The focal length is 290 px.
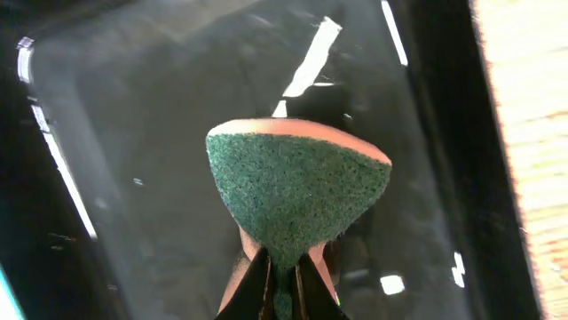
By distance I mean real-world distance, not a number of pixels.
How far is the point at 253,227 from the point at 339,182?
2.9 cm

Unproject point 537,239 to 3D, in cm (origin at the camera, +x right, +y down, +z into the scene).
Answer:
(11.4, 3.6, 12.7)

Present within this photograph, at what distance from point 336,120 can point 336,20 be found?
42mm

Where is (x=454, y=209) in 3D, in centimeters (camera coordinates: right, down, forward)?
(7.4, 2.1, 12.1)

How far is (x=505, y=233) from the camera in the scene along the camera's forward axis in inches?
3.72

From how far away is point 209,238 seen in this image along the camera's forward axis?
143mm

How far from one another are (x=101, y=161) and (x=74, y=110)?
1.08 inches

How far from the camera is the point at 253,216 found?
86 millimetres

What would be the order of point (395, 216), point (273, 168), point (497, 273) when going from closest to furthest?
point (273, 168) < point (497, 273) < point (395, 216)

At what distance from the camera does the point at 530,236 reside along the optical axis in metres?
0.127

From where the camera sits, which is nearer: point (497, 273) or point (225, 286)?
point (497, 273)

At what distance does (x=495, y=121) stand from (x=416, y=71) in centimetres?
4.1

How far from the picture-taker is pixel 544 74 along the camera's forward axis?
0.116 m

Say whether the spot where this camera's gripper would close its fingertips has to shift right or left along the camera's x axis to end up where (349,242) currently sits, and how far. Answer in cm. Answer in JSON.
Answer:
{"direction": "right", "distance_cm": 3.2}

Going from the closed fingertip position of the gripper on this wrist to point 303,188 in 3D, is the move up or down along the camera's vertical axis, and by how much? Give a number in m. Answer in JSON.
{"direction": "up", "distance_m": 0.026}

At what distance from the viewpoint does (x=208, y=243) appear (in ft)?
0.471

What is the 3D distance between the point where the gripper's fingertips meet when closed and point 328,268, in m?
0.053

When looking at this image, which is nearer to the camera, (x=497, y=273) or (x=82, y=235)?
(x=497, y=273)

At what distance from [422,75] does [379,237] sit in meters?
0.073

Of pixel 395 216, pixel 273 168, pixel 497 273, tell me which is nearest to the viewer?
pixel 273 168

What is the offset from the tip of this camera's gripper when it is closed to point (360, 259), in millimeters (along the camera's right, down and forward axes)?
(38, 13, 41)

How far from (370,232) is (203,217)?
0.080 m

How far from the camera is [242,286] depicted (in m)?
0.067

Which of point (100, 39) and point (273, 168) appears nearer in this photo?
point (273, 168)

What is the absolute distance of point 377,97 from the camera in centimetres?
12.3

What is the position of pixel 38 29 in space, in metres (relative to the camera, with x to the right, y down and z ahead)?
(-0.114, -0.061, 0.134)

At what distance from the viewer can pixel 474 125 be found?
9.4 cm
